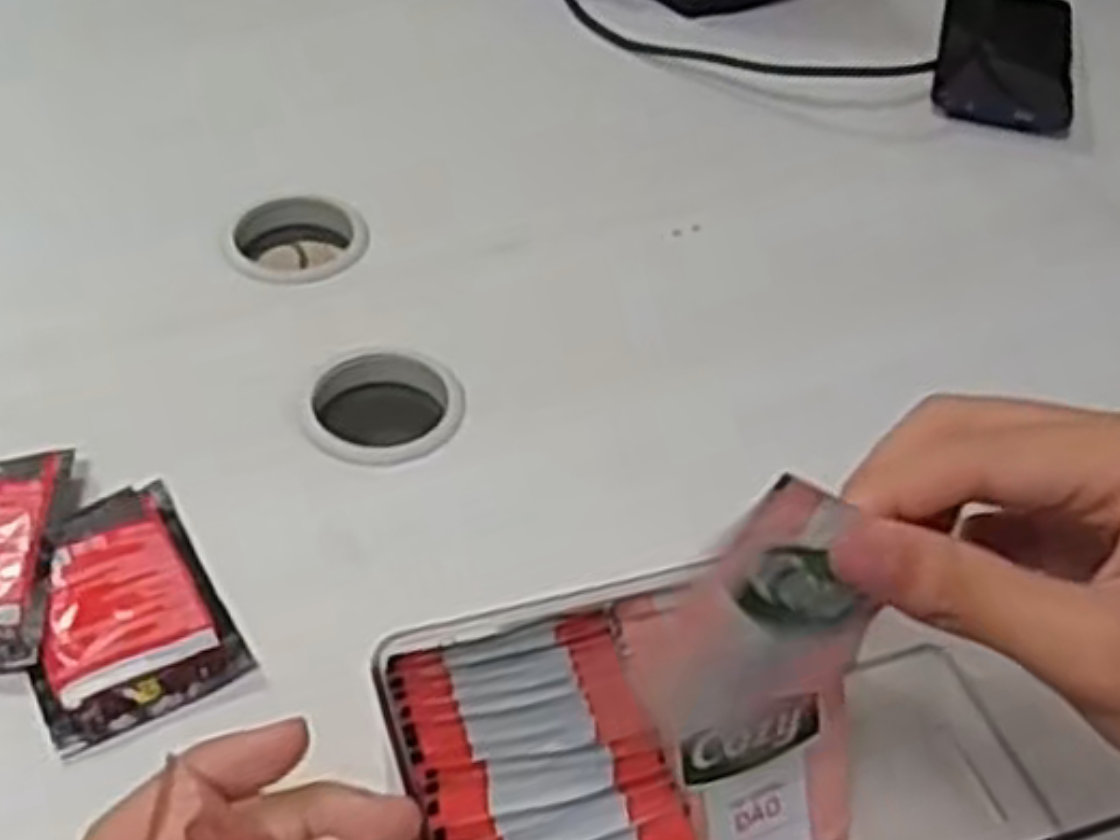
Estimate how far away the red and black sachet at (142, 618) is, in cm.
48.7
